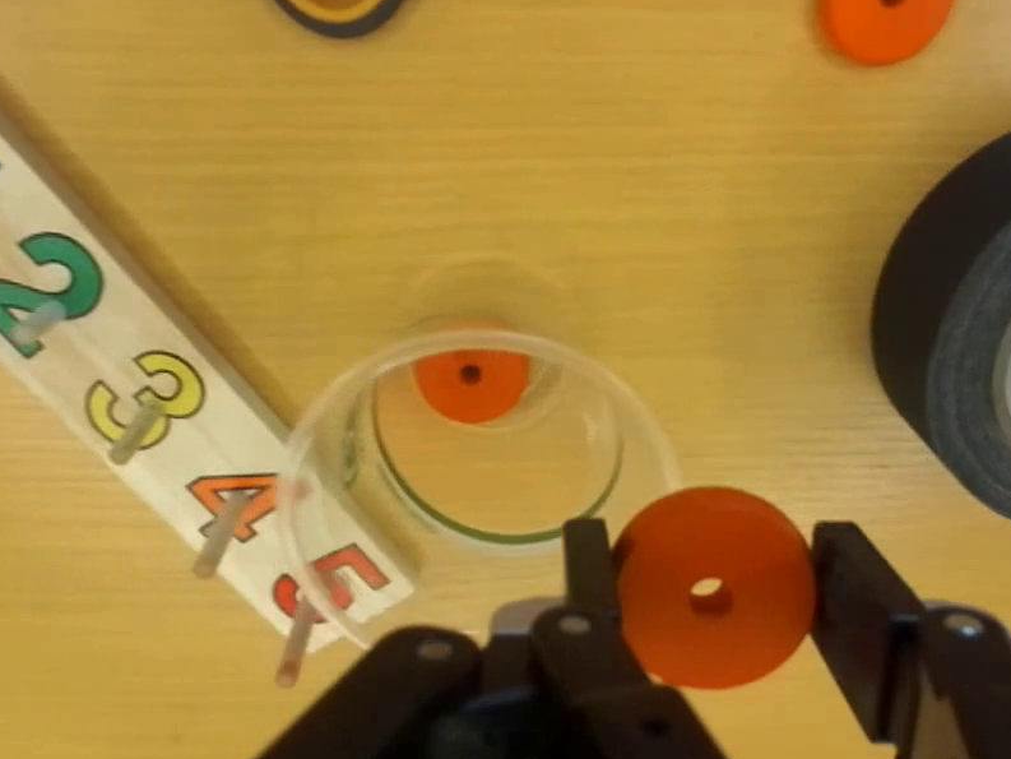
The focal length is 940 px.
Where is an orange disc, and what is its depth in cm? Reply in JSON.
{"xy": [713, 639], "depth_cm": 16.3}
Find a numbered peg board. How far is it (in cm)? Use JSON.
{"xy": [32, 288], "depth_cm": 28.5}
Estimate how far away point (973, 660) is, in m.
0.118
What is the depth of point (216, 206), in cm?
28.7
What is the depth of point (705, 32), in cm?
26.9
